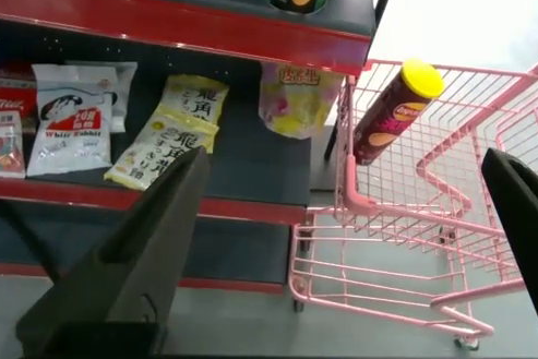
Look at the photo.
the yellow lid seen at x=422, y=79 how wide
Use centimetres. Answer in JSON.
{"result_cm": 6.2}
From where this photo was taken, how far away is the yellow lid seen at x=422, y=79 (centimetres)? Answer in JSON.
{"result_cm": 49.1}
